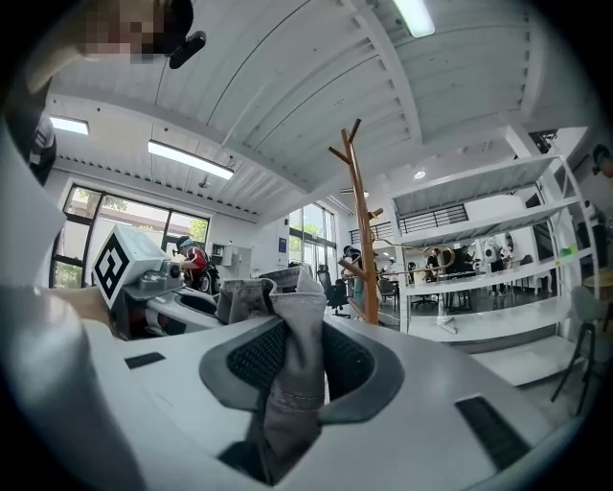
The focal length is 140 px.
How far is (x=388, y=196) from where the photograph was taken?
1.155 m

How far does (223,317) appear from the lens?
0.387 ft

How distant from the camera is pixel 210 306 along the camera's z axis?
0.555 ft

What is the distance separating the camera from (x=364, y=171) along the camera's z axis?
2.041m

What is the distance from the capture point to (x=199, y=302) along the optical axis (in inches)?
6.58

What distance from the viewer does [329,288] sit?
2.594m

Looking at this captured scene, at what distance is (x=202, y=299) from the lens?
17.0 centimetres

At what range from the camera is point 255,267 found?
333.6 centimetres
